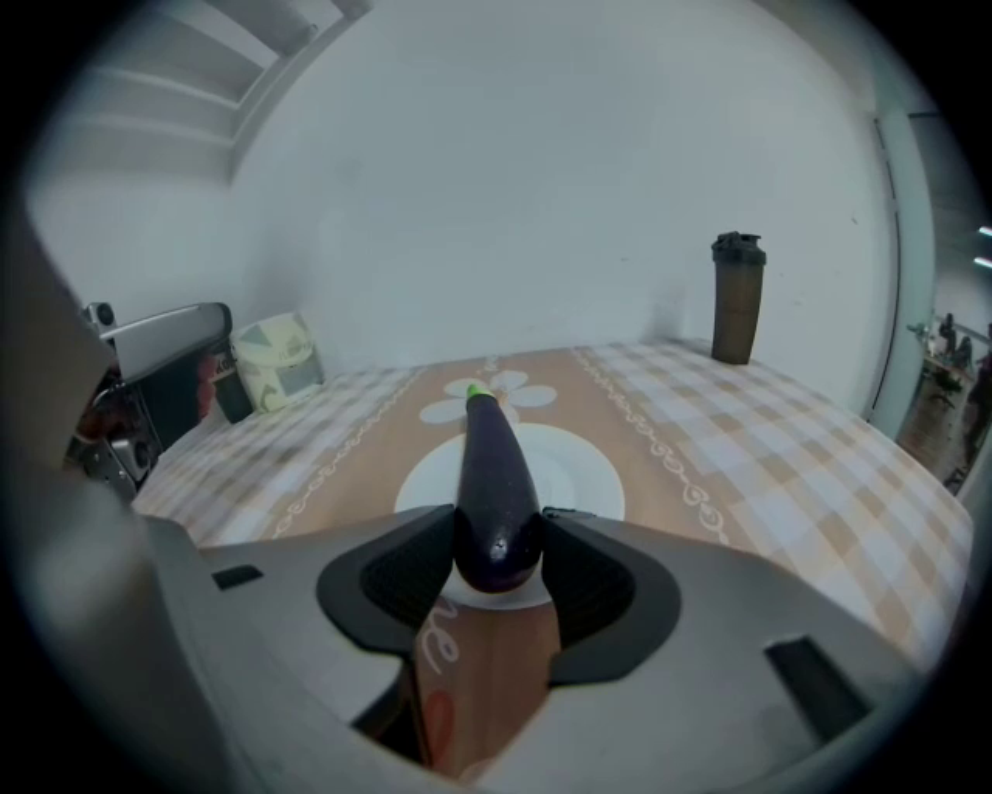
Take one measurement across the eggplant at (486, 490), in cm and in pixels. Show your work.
True size ≈ 3.9 cm
Opposite edges: (458, 490), (535, 490)
Size in the image = 535 - 458 = 77 px
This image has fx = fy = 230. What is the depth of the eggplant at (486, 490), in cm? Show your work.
Distance from the camera = focal length · true size / size in the image = 230 · 3.9 / 77 = 11.6 cm
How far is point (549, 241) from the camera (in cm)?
40.7
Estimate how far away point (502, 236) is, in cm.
40.7
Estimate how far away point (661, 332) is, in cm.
46.6
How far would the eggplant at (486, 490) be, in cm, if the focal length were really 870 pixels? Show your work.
Distance from the camera = focal length · true size / size in the image = 870 · 3.9 / 77 = 44.1 cm
